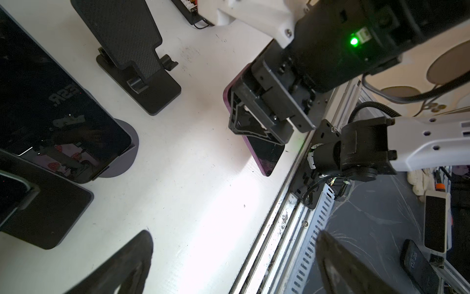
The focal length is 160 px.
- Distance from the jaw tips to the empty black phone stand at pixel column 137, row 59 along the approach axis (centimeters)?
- roughly 17.0cm
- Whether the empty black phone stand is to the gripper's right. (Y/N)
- N
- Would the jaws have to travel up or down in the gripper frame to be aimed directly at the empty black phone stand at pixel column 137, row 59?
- up
